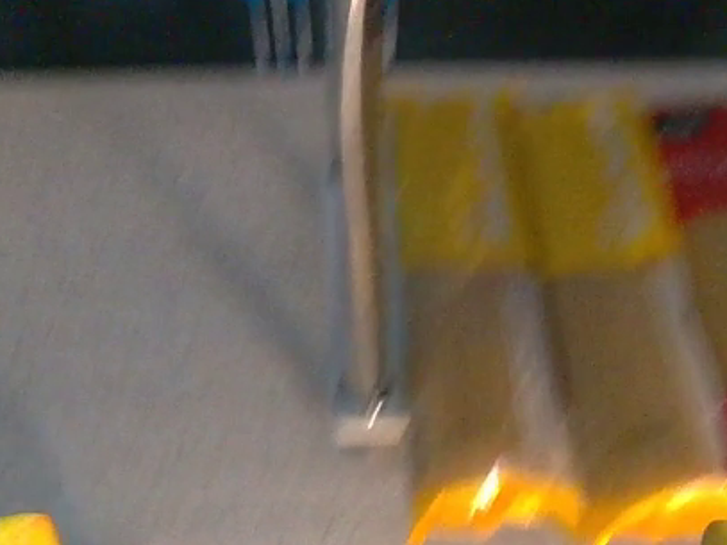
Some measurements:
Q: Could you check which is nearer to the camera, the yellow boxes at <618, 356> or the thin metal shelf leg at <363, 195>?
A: The thin metal shelf leg.
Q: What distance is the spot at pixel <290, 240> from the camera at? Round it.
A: 51 cm.
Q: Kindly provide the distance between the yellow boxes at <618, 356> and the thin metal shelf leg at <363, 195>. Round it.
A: 19 cm.
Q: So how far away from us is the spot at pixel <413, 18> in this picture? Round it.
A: 59 cm.
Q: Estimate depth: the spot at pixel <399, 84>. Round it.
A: 61 cm.
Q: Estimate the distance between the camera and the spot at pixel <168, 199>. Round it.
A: 54 cm.
